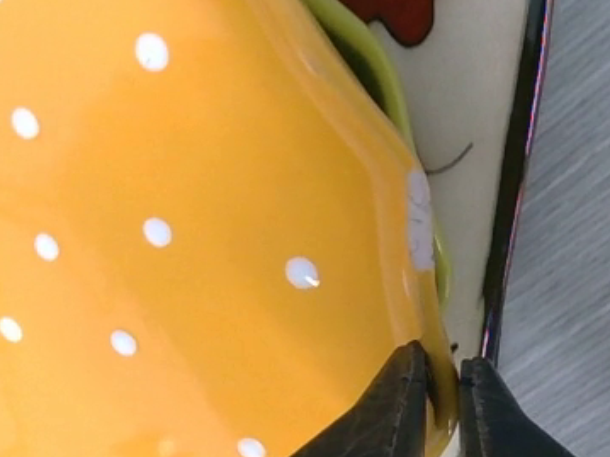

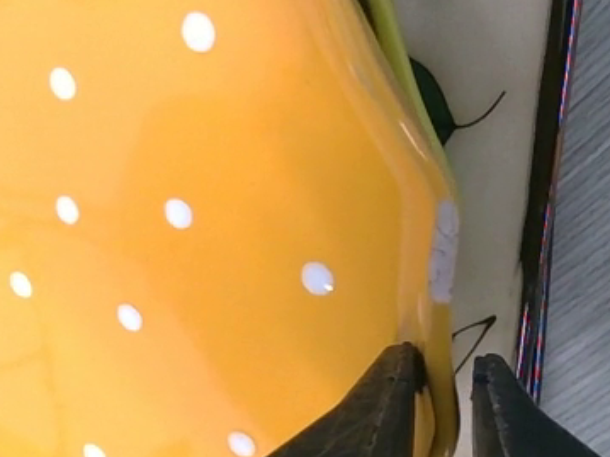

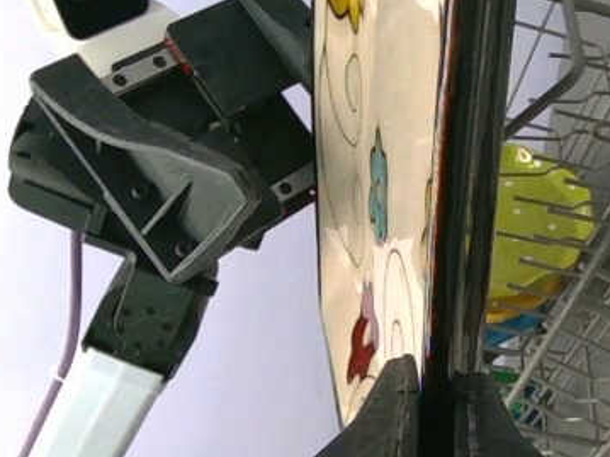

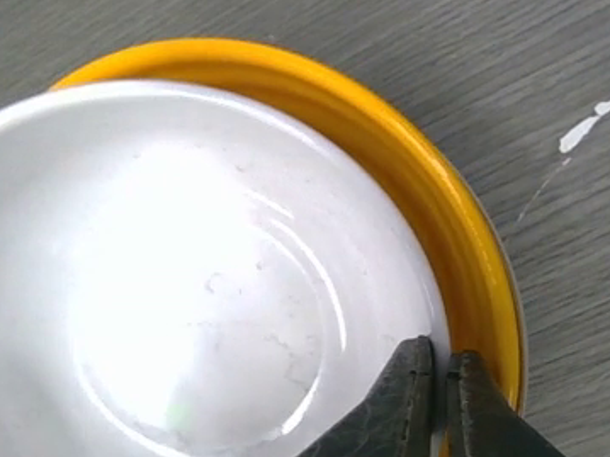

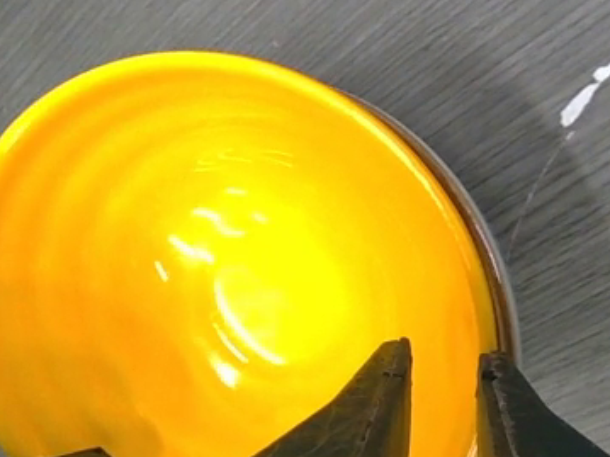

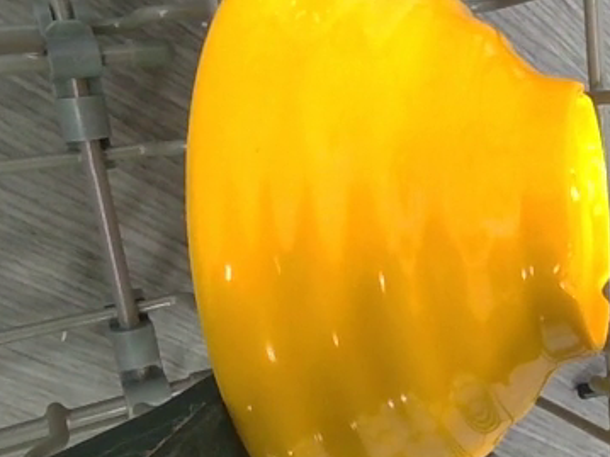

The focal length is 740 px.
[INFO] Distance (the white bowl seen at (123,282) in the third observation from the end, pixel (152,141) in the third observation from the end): 0.036 m
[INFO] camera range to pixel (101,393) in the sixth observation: 0.234 m
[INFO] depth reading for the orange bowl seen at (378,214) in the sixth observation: 0.102 m
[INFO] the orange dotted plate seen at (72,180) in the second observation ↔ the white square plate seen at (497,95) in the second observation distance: 0.097 m
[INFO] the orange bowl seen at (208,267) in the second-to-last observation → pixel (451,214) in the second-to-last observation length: 0.082 m
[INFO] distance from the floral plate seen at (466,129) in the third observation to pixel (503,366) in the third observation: 0.653 m
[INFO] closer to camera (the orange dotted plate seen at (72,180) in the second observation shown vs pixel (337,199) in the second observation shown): pixel (337,199) in the second observation shown
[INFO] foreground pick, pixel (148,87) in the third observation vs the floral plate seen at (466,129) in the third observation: the floral plate seen at (466,129) in the third observation
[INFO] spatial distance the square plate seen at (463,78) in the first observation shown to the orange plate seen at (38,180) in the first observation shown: 0.100 m
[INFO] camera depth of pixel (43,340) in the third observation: 0.939 m
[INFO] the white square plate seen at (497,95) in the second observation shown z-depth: 0.157 m
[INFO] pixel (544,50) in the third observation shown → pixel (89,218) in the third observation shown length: 0.764 m
